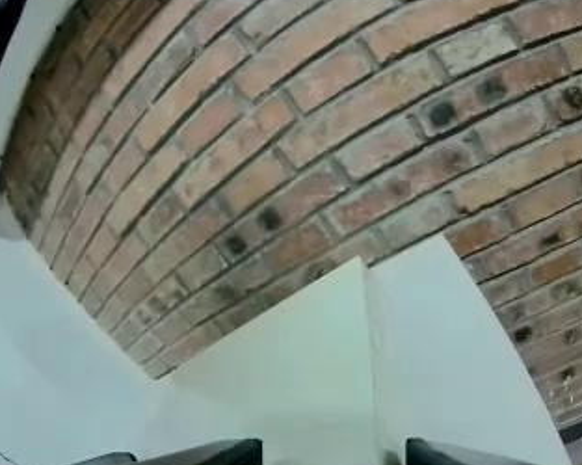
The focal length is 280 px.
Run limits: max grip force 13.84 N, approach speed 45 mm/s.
(1) Can you tell how much farther the camera is from the spot at (112, 110) than from the spot at (471, 108)?
Solution: My estimate is 14.2cm.
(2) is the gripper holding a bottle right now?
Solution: No, no bottle in view.
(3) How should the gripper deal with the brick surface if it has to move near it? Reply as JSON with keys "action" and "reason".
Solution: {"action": "keep clear and move slowly, don't try to grasp it", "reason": "it looks like a rough, fixed surface that could scrape the fingers"}
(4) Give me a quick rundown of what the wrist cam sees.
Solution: A reddish-brown brick wall with some dark spots fills most of the upper view, curved by the lens. Below it are plain pale surfaces that meet at a corner edge. Dark gripper parts poke in along the bottom.
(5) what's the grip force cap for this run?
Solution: 13.84 N
